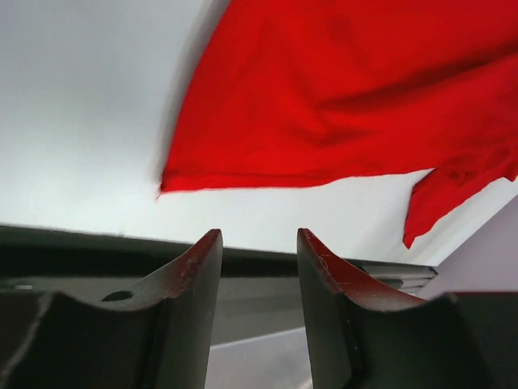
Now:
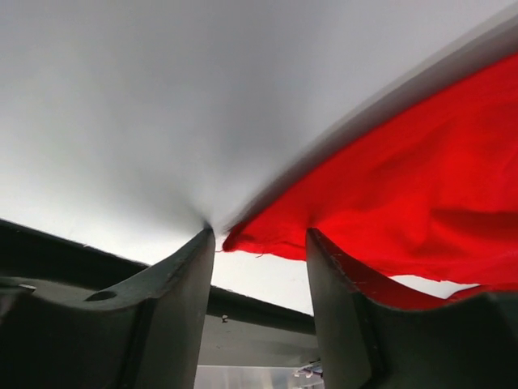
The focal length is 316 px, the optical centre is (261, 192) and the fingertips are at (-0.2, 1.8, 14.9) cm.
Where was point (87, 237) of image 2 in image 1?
[50, 218]
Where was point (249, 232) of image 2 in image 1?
[172, 165]
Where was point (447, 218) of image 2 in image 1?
[336, 106]
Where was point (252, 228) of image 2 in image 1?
[173, 160]
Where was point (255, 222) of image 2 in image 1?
[172, 152]
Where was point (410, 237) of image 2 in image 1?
[311, 131]
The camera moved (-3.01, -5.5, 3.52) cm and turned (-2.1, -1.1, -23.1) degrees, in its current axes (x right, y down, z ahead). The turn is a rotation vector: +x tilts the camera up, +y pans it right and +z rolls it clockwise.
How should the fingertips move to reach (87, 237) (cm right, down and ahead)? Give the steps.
Match in image 1: (50, 218)
Lens distortion: small
Corrected for the turn = (50, 218) rotated by (2.1, 1.1, 23.1) degrees = (67, 124)
Parallax in y = 124 - 237 = -113 px
Pixels from centre = 124 - 192 = -68 px
Depth = (focal length × move down - pixels from centre × move ahead) / parallax = (316 × (-5.5) - (-68) × 3.52) / (-113) = (-1738 - (-239.36)) / (-113) = -1498.64 / (-113) = 13.3 cm
Right of the camera = (x - centre x) × depth / focal length = (87 - 261) × 13.3 / 316 = -7.3 cm
Down from the camera = (y - centre y) × depth / focal length = (237 - 192) × 13.3 / 316 = 1.9 cm
From the fingertips = (right, down, depth) - fingertips = (-7.3, 1.9, 13.3) - (-0.2, 1.8, 14.9) = (-7.1, 0.1, -1.6) cm
Between the fingers? no
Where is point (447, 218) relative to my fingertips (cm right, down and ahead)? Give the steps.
Match in image 1: (336, 106)
Lens distortion: small
Corrected for the turn = (336, 106) rotated by (2.1, 1.1, 23.1) degrees = (373, 131)
Parallax in y = 131 - 218 = -87 px
Pixels from centre = 131 - 192 = -61 px
Depth = (focal length × move down - pixels from centre × move ahead) / parallax = (316 × (-5.5) - (-61) × 3.52) / (-87) = (-1738 - (-214.72)) / (-87) = -1523.28 / (-87) = 17.5 cm
Right of the camera = (x - centre x) × depth / focal length = (447 - 261) × 17.5 / 316 = 10.3 cm
Down from the camera = (y - centre y) × depth / focal length = (218 - 192) × 17.5 / 316 = 1.4 cm
From the fingertips = (right, down, depth) - fingertips = (10.3, 1.4, 17.5) - (-0.2, 1.8, 14.9) = (10.5, -0.4, 2.6) cm
Between the fingers? no
